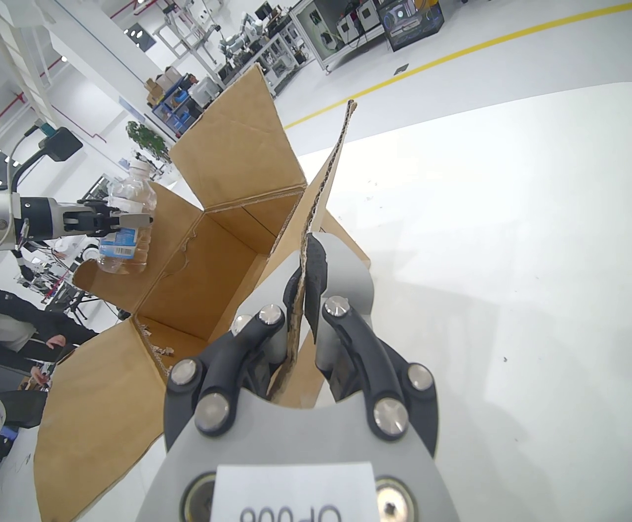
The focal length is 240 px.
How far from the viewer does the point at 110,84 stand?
183.67 inches

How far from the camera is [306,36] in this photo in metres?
3.015

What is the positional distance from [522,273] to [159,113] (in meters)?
7.199

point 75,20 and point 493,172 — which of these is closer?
point 493,172

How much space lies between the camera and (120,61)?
184.32 inches

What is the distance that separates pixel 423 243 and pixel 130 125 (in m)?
7.813

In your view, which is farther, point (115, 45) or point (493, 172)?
point (115, 45)

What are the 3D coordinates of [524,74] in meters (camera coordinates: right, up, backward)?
(1.185, 0.965, -1.124)

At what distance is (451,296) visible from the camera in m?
0.257

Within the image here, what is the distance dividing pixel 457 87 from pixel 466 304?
179.8 centimetres

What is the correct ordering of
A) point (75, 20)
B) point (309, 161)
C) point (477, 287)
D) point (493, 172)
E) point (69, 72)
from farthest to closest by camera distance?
point (69, 72) → point (75, 20) → point (309, 161) → point (493, 172) → point (477, 287)

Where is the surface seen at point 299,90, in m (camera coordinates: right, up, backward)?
(-0.094, 2.688, -3.789)

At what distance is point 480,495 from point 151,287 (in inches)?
19.18

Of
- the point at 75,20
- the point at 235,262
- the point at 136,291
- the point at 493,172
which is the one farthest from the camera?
the point at 75,20

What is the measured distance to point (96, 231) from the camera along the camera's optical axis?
316mm

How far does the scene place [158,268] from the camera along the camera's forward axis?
0.411 m

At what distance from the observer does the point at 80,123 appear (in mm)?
5479

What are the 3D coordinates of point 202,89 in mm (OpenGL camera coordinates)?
(-2201, 3546, -4955)

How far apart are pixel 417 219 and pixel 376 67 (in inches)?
111.20

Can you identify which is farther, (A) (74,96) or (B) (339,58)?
(A) (74,96)

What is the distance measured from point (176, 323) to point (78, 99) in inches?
318.89

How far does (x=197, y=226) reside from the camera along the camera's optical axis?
0.446 metres

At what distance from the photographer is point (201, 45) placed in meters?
4.899
